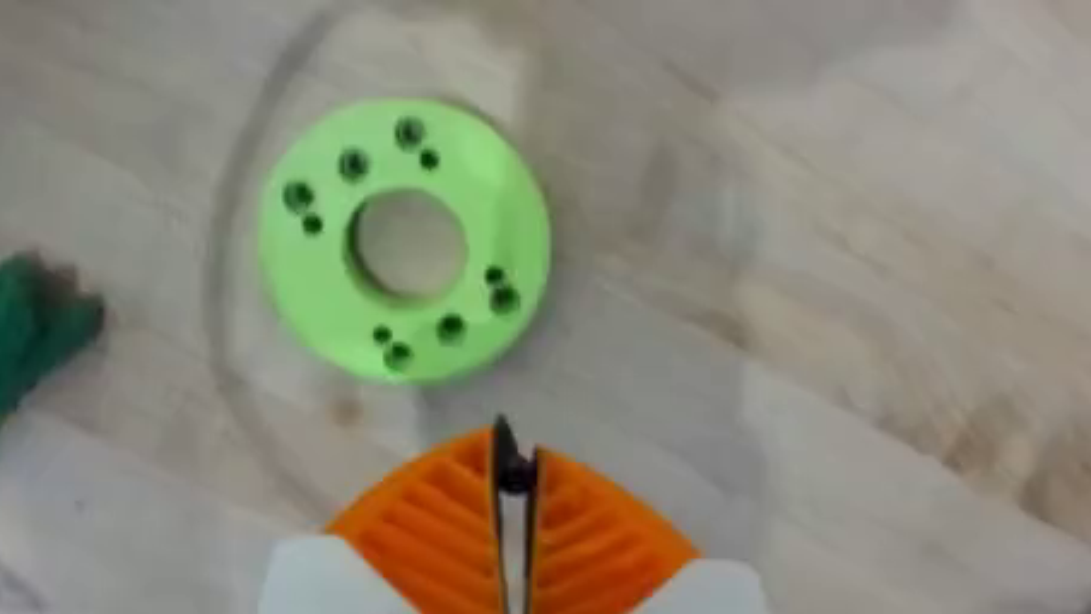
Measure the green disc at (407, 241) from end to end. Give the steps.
Actual span ~ 8.7 cm
Edge pixels: (261, 241), (550, 241)
Span in the image = 550 - 261 = 289 px
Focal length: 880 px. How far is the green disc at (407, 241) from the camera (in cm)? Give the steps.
Depth = focal length * actual span / span in the image = 880 * 8.7 / 289 = 26.5 cm
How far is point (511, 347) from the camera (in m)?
0.300
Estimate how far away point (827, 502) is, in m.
0.325
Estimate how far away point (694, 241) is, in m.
0.288
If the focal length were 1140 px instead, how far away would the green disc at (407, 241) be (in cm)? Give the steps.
Depth = focal length * actual span / span in the image = 1140 * 8.7 / 289 = 34.3 cm
